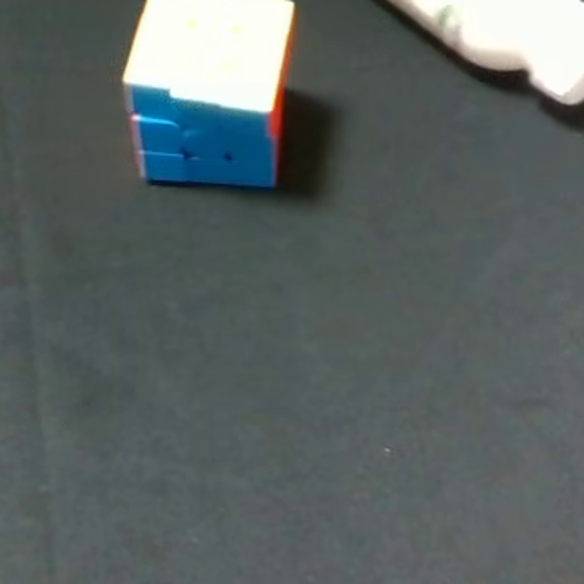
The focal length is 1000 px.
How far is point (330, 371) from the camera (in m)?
0.384
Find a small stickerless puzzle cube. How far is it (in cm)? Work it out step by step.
Pixel: (204, 80)
Endpoints: (123, 78), (282, 94)
Apparent span = √((282 - 123)² + (94 - 78)²) = 160 px
Actual span ≈ 6.1 cm
Distance = focal length · actual span / apparent span = 1000 · 6.1 / 160 = 38.1 cm
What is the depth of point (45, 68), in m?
0.458
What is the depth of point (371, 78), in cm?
45.8
